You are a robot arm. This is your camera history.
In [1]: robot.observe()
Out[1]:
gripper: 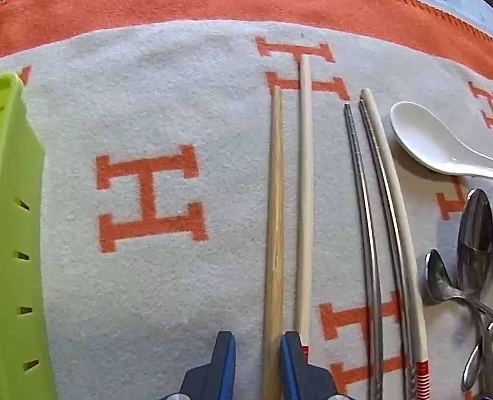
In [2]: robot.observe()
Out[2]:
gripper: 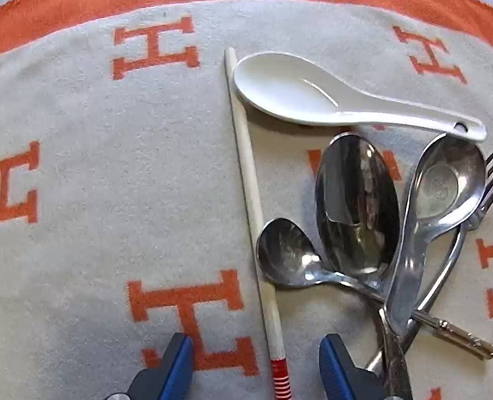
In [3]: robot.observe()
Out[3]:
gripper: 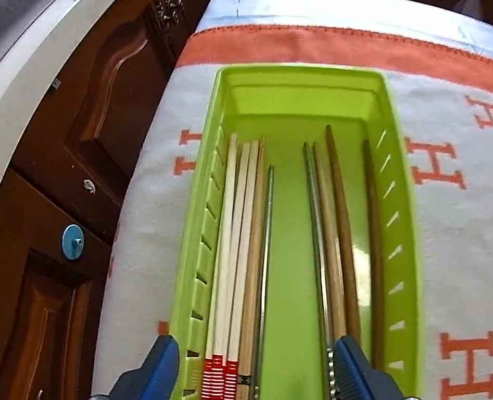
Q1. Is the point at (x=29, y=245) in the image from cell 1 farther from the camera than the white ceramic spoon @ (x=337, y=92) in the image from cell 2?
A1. no

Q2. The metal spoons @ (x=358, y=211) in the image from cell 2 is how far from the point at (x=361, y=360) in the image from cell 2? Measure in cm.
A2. 6 centimeters

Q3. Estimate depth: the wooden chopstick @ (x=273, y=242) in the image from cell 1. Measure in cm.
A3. 13 centimeters

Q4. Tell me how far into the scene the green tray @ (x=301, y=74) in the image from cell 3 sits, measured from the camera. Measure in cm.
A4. 22 centimeters

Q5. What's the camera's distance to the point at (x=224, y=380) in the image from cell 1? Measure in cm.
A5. 8 centimeters

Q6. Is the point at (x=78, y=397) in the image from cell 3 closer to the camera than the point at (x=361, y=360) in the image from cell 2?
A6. no

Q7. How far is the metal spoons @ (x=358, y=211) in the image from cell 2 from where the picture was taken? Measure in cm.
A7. 12 centimeters

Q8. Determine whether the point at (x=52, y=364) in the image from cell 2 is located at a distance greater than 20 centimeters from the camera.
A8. no

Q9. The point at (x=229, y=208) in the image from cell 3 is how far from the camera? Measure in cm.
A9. 20 centimeters

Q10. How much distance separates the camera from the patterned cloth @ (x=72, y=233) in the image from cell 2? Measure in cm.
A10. 13 centimeters

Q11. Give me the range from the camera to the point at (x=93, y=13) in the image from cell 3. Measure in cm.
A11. 27 centimeters

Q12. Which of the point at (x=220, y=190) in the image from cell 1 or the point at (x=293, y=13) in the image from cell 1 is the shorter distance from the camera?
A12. the point at (x=220, y=190) in the image from cell 1

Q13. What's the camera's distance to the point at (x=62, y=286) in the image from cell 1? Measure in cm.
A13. 11 centimeters

